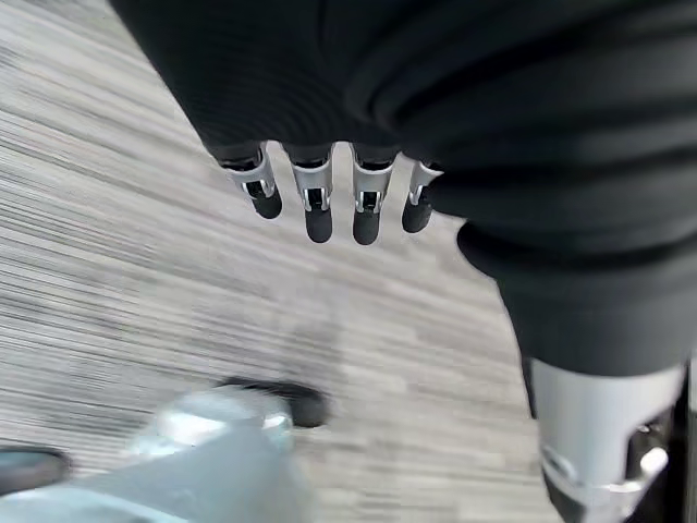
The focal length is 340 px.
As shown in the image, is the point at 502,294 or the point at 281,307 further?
the point at 281,307

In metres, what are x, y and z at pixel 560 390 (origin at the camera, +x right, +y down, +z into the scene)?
(0.037, 0.019, 0.060)

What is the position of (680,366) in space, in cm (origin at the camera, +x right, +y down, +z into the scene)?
(6.1, 1.6, 6.3)

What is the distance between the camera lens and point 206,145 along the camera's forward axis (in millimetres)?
95

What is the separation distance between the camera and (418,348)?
0.720 m

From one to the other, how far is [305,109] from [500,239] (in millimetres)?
48

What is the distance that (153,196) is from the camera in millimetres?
528

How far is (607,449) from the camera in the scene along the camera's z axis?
0.062 metres

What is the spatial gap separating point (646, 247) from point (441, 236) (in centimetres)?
73.9

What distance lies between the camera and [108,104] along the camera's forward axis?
51.3cm

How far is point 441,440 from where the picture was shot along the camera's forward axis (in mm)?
732

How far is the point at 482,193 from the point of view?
0.202ft

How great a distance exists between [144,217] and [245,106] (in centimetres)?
54.0

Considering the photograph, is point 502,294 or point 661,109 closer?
point 661,109

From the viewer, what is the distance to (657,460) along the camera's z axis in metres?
0.061

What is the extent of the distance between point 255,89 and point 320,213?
4.00 inches

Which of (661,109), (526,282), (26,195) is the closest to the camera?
(661,109)

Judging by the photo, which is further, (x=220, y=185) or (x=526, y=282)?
(x=220, y=185)

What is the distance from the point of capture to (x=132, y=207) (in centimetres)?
51.5

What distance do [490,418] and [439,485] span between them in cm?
19.3

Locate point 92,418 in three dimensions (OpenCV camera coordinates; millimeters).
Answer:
(-366, 194, 479)

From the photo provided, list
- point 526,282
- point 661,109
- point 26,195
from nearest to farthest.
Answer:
1. point 661,109
2. point 526,282
3. point 26,195

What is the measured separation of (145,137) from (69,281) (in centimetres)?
24.1
